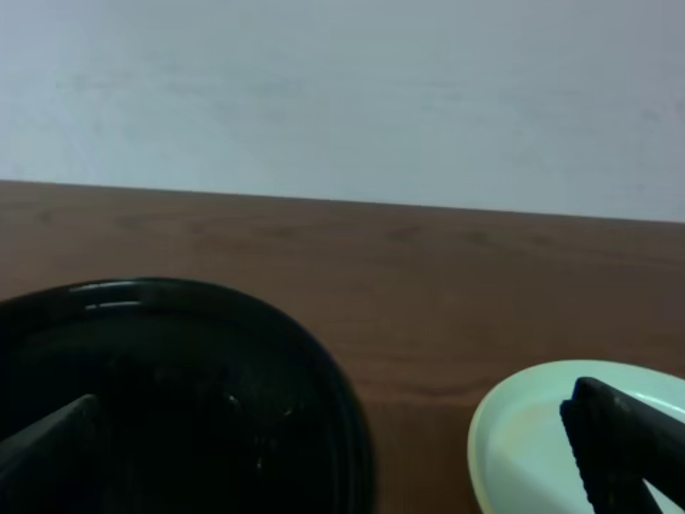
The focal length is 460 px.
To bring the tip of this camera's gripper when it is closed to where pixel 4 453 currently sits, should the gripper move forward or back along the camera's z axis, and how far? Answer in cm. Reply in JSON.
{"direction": "back", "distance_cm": 2.7}

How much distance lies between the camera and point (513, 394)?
0.318 metres

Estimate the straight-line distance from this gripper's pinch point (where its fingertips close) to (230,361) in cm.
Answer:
26.8

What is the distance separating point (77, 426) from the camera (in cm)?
8.3

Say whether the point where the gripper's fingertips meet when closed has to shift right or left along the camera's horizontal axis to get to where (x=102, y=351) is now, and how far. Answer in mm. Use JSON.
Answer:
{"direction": "left", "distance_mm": 183}

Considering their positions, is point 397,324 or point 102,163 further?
point 102,163

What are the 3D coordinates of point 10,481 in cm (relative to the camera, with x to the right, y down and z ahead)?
(-4.9, 3.3, 6.6)

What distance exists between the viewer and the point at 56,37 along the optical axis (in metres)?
0.544

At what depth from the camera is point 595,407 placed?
8.8 cm

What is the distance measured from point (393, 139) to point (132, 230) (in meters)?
0.336

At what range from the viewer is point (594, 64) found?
0.527 metres

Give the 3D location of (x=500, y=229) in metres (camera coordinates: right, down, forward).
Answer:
(0.193, -0.034, 0.575)

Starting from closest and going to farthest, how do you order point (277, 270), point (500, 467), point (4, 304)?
1. point (500, 467)
2. point (4, 304)
3. point (277, 270)

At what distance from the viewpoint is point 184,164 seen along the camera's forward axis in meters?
0.613

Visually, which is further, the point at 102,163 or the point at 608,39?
the point at 102,163

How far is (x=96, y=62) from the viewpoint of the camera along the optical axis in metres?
0.554

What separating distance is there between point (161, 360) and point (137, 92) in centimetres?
38.2

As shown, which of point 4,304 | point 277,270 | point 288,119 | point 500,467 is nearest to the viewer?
point 500,467

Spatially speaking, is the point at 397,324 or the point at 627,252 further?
the point at 627,252

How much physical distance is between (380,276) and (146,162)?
36.7 centimetres

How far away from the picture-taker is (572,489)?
10.72 inches

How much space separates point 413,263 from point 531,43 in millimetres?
282

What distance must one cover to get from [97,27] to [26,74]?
4.92 inches

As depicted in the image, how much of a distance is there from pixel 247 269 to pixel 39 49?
395 millimetres

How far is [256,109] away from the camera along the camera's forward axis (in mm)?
570

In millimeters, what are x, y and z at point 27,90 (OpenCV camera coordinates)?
(-409, -216, 580)

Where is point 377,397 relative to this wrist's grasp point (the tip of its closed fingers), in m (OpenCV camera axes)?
(0.028, 0.065, 0.234)
